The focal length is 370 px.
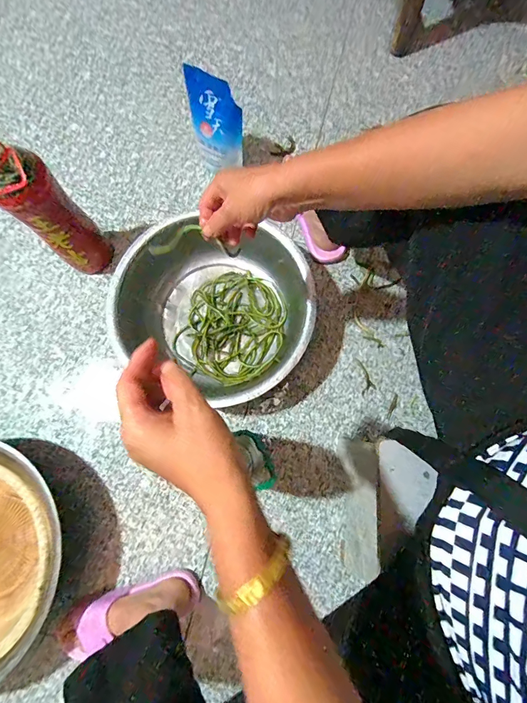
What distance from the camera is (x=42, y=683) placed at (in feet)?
1.998

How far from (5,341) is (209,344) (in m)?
0.396

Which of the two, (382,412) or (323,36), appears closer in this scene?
(382,412)

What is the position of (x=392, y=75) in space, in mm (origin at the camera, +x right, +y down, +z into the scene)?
(286, -610, 822)

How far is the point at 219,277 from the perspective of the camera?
72.4cm

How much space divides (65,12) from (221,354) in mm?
914

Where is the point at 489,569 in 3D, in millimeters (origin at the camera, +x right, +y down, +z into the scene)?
(168, 162, 275)

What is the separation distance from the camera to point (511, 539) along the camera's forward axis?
269 millimetres

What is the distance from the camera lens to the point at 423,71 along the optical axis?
32.49 inches

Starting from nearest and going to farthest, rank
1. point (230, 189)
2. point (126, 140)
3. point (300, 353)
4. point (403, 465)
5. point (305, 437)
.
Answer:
1. point (230, 189)
2. point (403, 465)
3. point (300, 353)
4. point (305, 437)
5. point (126, 140)

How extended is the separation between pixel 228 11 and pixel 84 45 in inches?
13.57

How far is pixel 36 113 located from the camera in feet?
2.671

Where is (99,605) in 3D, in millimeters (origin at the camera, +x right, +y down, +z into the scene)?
(-261, 405, 592)

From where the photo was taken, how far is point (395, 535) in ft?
1.425

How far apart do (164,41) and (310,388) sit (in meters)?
0.858

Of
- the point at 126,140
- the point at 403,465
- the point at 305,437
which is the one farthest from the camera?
the point at 126,140

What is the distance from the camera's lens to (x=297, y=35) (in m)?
0.827

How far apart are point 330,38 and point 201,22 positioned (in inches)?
11.98

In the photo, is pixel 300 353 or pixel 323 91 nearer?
pixel 300 353

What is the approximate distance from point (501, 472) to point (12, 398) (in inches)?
30.50

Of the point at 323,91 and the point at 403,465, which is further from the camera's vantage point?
the point at 323,91

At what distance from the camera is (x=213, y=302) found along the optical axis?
71.9 cm

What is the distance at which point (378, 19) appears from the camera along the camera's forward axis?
2.821 ft
